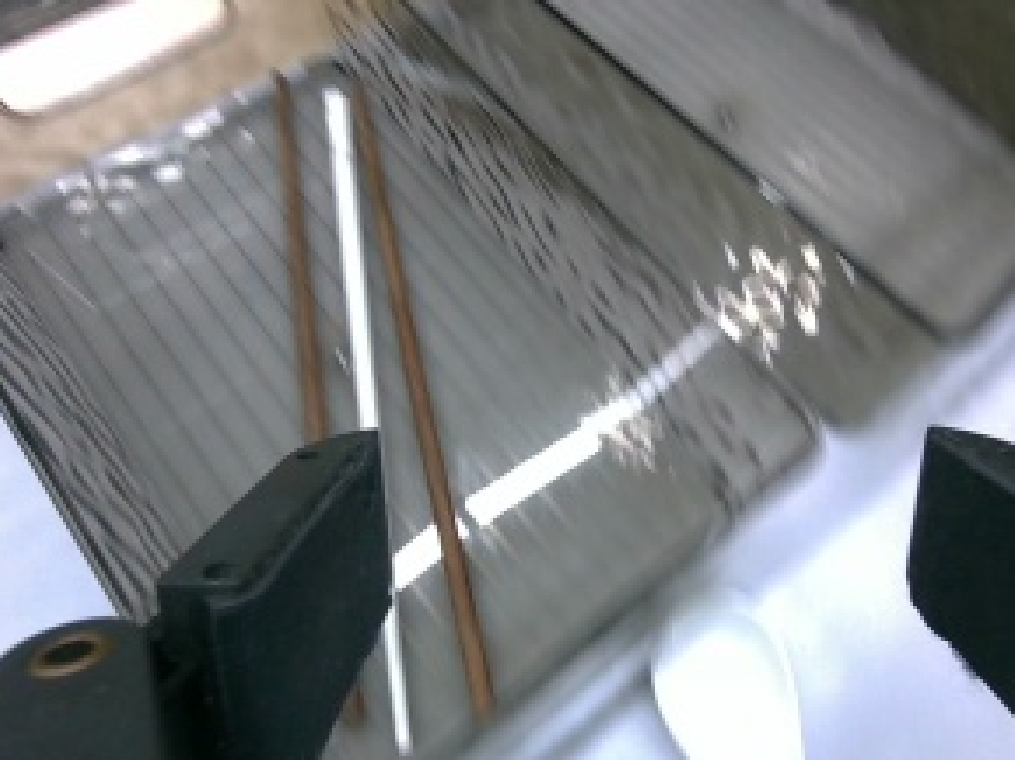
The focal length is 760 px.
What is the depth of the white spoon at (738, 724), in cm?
24.1
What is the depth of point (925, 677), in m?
0.246
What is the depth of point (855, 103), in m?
0.334
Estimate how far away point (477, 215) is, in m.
0.296
